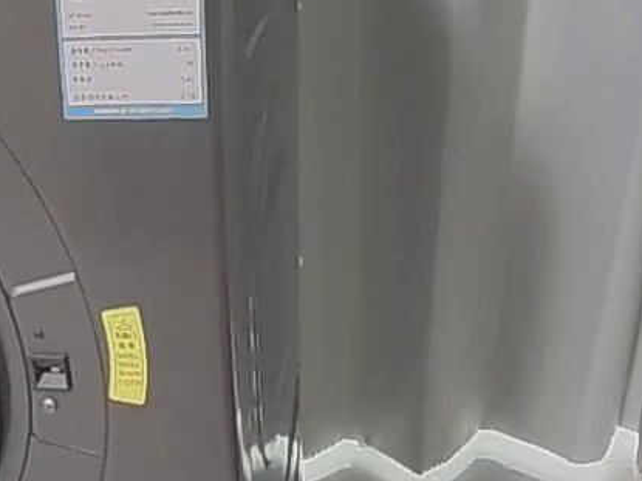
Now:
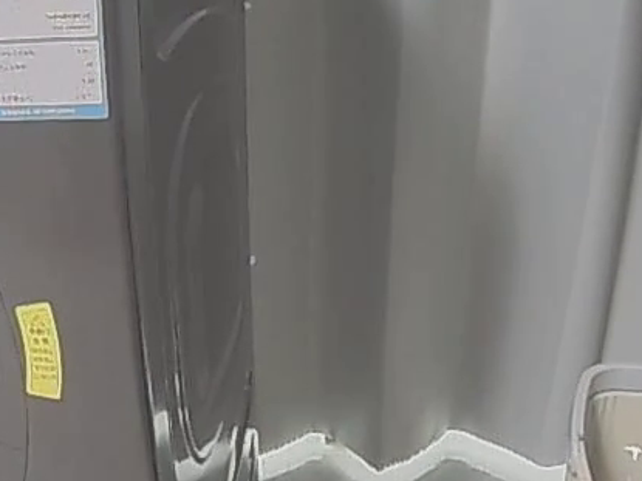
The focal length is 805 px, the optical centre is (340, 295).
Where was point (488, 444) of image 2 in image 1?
[523, 445]
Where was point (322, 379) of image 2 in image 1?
[358, 382]
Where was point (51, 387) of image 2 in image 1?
[136, 392]
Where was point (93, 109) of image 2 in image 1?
[192, 108]
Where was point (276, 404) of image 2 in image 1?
[317, 407]
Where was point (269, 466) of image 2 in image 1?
[312, 470]
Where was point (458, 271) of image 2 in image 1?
[497, 274]
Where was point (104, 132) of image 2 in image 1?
[202, 131]
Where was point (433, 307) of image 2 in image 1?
[472, 309]
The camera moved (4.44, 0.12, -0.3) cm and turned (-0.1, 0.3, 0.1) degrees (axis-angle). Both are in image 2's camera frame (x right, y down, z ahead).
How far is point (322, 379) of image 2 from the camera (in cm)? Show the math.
Same point in image 1: (358, 382)
Lens distortion: small
Corrected for the turn = (358, 382) rotated by (0.1, -0.3, -0.1) degrees = (354, 381)
Shift in x = 354 - 322 = 32 px
Pixels from centre = 354 - 340 = 14 px
Depth = (focal length * move right - pixels from centre * move ahead) / shift = (805 * 4.44 - 14 * (-0.3)) / 32 = (3574.2 - (-4.2)) / 32 = 3578.4 / 32 = 111.8 cm
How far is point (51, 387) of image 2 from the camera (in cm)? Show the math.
Same point in image 1: (136, 392)
Lens distortion: too large to triangulate
Depth ~ 41.4 cm
